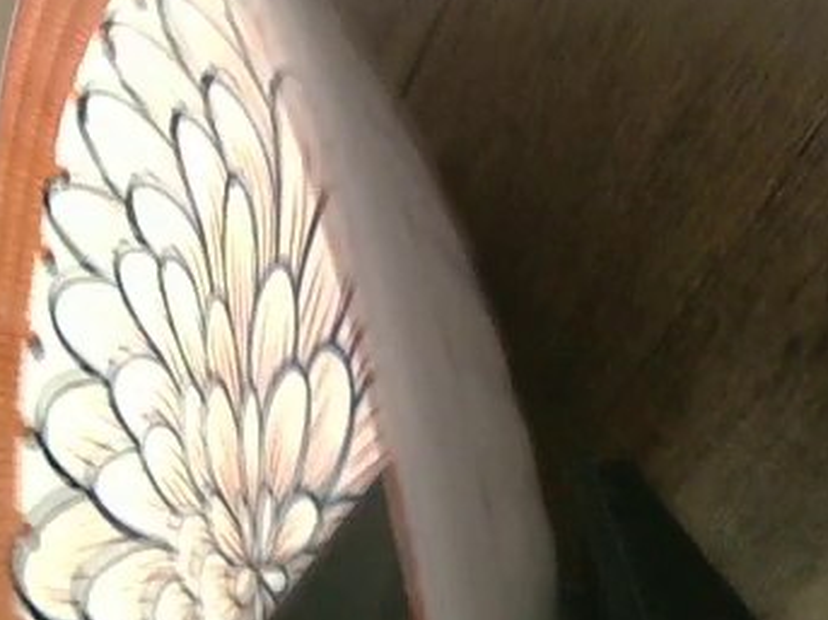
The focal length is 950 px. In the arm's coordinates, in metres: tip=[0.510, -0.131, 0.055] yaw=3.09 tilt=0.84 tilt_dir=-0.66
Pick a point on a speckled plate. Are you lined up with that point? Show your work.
Speckled plate: pixel (235, 322)
Where the gripper would land if lowered straight down: (683, 445)
Gap right in the image ≈ -0.085 m
Gap up in the image ≈ 0.008 m
Image right, in the arm's axes = (cos(yaw), sin(yaw)) = (cos(3.09), sin(3.09)) = (-0.999, 0.052)
Image up, in the arm's axes = (-sin(yaw), cos(yaw)) = (-0.052, -0.999)
Move = gap right × image right + gap up × image up = -0.085 × (-0.999, 0.052) + 0.008 × (-0.052, -0.999) = (0.084, -0.012) m
Goal = tip + move = (0.510, -0.131) + (0.084, -0.012) = (0.594, -0.143) m
Distance to move = √(0.084² + (-0.012)²) = 0.085 m
Lined up (within 0.02 m)? 0.085 ≥ 0.02, so no
